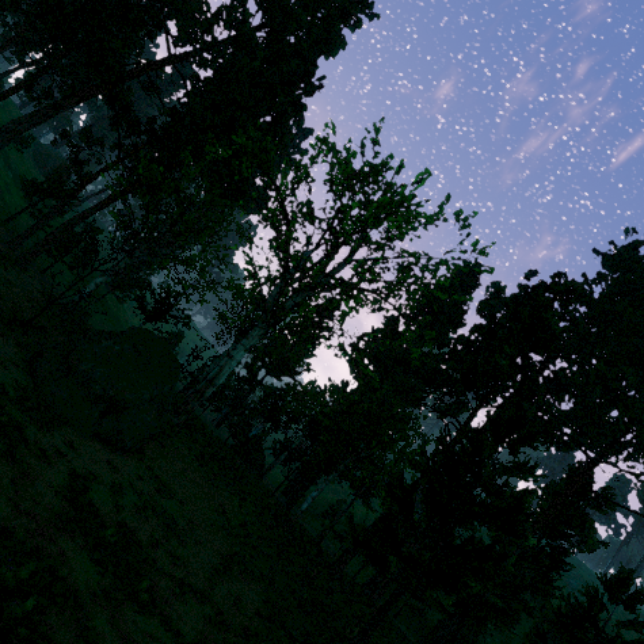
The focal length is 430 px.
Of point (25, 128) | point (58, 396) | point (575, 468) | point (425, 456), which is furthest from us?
point (575, 468)

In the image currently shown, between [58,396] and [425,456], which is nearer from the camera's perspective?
[58,396]

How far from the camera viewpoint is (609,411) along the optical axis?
42381mm

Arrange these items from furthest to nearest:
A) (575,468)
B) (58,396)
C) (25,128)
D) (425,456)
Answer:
(575,468)
(25,128)
(425,456)
(58,396)

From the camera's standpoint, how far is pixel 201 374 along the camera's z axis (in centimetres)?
4503

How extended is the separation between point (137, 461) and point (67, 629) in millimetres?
11597

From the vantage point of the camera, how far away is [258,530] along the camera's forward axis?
21238 mm

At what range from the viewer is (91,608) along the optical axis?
8982mm

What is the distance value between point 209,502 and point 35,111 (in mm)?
31670

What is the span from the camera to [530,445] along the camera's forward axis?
66.6 feet

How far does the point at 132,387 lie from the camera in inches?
783

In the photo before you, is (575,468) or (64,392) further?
(575,468)

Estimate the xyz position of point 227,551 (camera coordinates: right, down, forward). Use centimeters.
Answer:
(-411, 1007, 1837)

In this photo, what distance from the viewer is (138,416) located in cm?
1975

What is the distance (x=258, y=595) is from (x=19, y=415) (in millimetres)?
11397

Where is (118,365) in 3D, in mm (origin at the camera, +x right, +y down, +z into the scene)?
(-9512, 2142, 20281)

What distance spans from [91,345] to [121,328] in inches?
1687

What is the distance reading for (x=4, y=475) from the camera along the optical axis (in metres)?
9.96

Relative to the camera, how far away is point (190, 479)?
69.1 feet

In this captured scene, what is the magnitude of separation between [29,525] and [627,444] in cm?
4749

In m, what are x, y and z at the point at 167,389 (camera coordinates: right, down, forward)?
(-7.75, 3.52, 21.68)

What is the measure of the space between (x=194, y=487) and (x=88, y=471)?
6789mm
